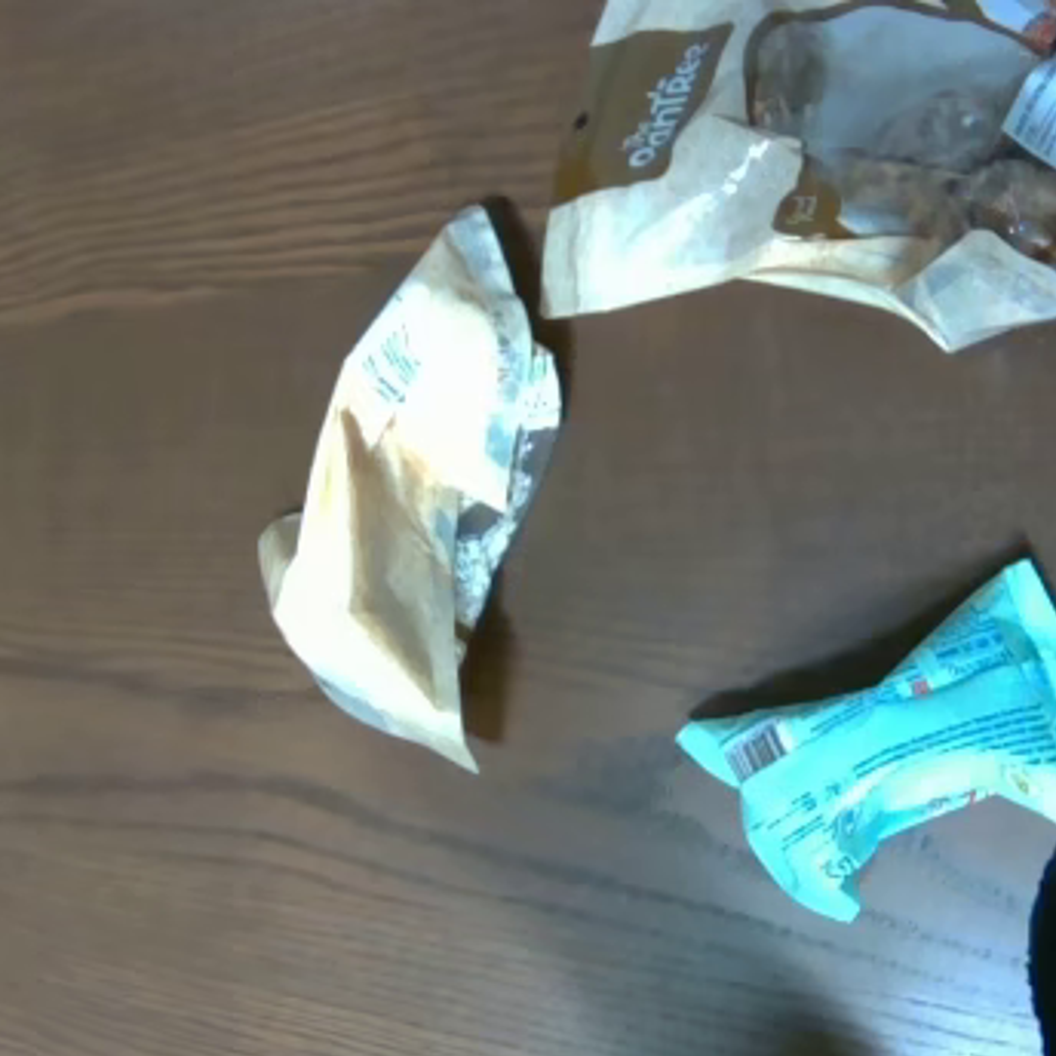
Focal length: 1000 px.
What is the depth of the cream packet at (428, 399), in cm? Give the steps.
True span ~ 20.5 cm
Edges: (352, 712), (475, 208)
Span in the image = sqrt((475 - 352)**2 + (712 - 208)**2) = 519 px
Distance = focal length * true span / span in the image = 1000 * 20.5 / 519 = 39.5 cm
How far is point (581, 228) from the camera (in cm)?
37.0
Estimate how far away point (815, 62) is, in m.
0.347
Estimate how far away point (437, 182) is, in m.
0.431
